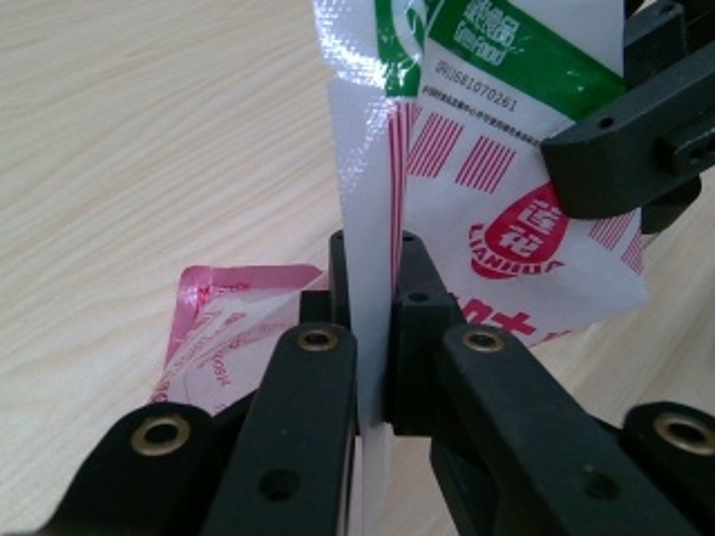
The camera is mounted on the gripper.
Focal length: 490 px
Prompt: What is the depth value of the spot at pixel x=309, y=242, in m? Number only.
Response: 0.239

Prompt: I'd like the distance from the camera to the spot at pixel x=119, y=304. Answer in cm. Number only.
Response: 21.1

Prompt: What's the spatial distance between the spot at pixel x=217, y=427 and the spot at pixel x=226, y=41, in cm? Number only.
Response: 33.4

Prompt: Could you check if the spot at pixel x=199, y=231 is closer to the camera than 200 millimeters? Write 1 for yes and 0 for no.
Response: 0

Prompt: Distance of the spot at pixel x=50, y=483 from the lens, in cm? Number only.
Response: 16.8

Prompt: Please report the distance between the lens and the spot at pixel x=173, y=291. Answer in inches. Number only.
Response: 8.5

